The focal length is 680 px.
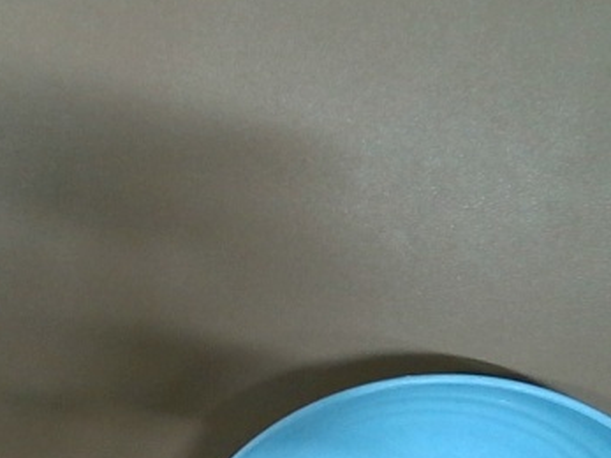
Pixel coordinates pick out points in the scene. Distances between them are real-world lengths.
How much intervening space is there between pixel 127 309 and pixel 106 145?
0.059 m

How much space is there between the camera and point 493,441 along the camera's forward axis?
0.242m

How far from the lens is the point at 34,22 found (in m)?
0.232

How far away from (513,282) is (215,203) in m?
0.107

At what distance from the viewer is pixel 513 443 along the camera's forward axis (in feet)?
0.794

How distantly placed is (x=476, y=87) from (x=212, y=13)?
0.091 meters

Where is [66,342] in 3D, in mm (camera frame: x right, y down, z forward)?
(-89, 42, 242)

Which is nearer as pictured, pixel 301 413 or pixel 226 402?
pixel 301 413

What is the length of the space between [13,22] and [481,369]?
0.669 ft

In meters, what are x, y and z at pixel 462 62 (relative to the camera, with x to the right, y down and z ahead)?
(0.050, -0.054, 0.238)

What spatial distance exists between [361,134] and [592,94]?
75 mm

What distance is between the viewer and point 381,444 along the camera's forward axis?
0.242 meters

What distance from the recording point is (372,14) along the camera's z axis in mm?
236

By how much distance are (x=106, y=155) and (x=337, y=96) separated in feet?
0.269

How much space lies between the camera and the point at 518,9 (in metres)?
0.238

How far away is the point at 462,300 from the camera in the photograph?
24.5 cm

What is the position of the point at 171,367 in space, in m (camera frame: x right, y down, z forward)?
(-0.049, 0.051, 0.244)

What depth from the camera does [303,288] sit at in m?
0.243

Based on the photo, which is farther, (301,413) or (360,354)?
(360,354)

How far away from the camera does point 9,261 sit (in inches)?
9.40
